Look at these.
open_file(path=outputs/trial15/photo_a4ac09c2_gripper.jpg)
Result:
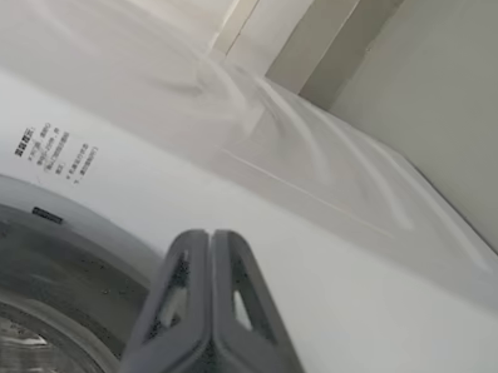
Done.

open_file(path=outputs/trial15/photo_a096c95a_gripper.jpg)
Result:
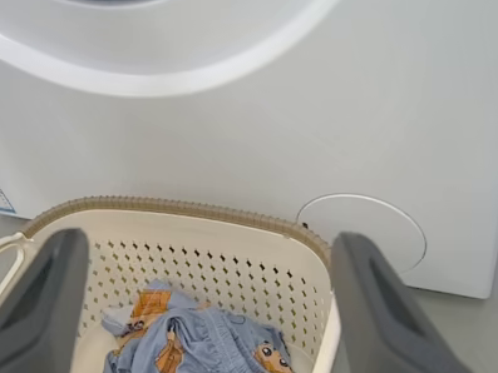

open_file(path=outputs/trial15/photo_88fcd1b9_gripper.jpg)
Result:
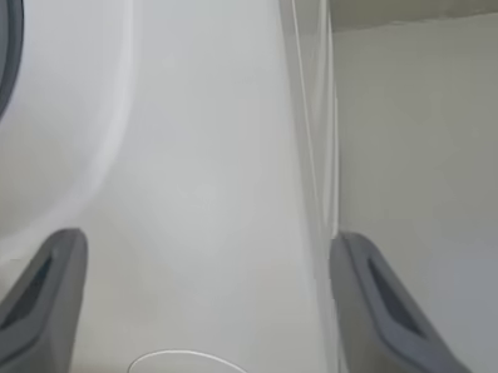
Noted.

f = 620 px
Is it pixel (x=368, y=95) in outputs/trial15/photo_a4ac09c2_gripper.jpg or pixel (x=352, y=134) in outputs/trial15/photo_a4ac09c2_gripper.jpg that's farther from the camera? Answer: pixel (x=368, y=95) in outputs/trial15/photo_a4ac09c2_gripper.jpg
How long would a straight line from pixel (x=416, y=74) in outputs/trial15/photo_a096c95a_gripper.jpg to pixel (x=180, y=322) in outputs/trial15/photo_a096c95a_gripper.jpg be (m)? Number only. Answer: 0.236
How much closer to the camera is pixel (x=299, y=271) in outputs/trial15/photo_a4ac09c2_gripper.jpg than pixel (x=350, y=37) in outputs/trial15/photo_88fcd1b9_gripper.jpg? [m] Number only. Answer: 0.601
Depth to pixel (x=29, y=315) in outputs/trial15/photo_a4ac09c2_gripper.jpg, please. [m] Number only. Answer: 0.385
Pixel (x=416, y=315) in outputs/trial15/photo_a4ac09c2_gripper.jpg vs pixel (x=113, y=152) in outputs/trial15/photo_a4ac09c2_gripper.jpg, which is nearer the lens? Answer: pixel (x=113, y=152) in outputs/trial15/photo_a4ac09c2_gripper.jpg
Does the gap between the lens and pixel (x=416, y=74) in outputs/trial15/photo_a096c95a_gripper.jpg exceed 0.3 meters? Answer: Yes.
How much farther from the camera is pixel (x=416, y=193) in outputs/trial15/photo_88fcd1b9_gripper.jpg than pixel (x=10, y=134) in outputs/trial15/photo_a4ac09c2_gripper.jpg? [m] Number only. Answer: 0.370
